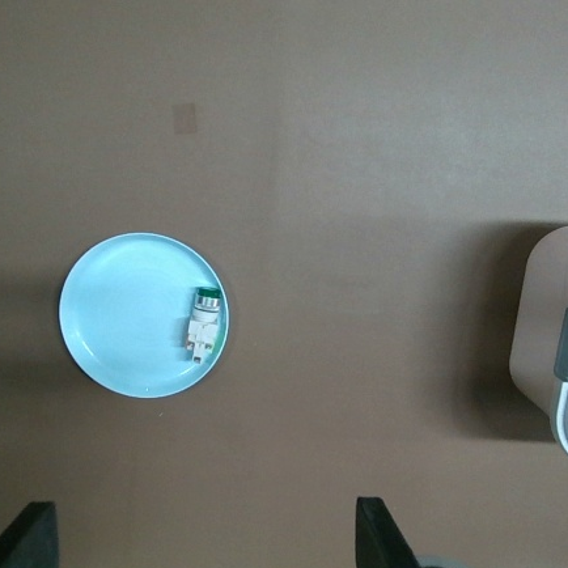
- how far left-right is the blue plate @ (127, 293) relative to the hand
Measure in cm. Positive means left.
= 11.7
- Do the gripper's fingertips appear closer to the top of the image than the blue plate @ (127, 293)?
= no
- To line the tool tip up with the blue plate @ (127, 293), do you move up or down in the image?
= up
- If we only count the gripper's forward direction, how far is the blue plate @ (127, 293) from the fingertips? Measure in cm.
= 40.6
